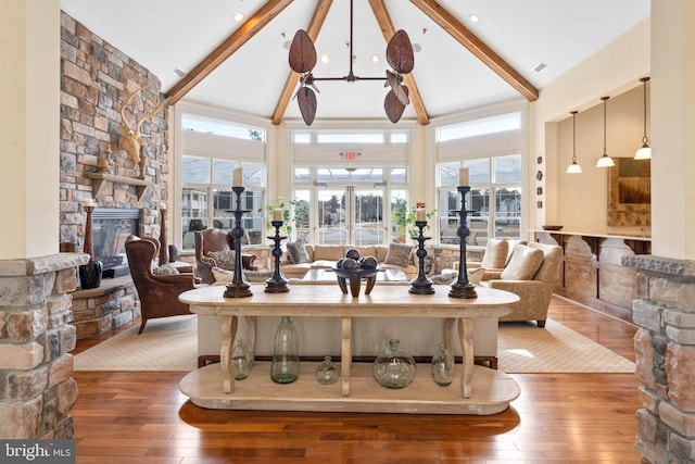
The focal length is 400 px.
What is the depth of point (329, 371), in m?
2.912
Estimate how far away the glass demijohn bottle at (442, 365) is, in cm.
282.0
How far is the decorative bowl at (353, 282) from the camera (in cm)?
273.8
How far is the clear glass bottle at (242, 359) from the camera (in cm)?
295.5
